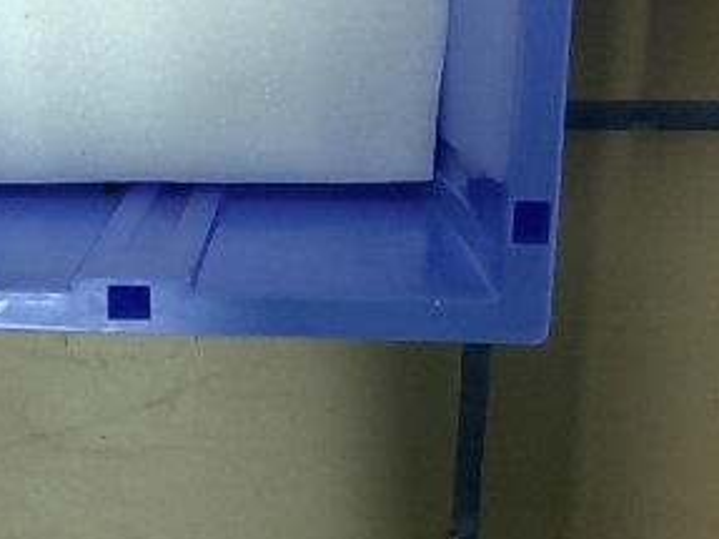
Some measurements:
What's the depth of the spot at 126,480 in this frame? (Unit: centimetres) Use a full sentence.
Along the camera's viewing axis, the spot at 126,480 is 40.6 centimetres out.
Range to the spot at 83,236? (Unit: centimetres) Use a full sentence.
From the viewpoint of this photo, the spot at 83,236 is 30.9 centimetres away.
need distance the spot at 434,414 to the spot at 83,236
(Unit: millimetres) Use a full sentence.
The segment joining the spot at 434,414 and the spot at 83,236 has a length of 151 millimetres.
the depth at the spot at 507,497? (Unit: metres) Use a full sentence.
In camera coordinates, the spot at 507,497 has a depth of 0.413 metres.
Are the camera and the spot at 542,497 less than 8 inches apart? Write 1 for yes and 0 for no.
0
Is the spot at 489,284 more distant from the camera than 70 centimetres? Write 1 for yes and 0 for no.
0
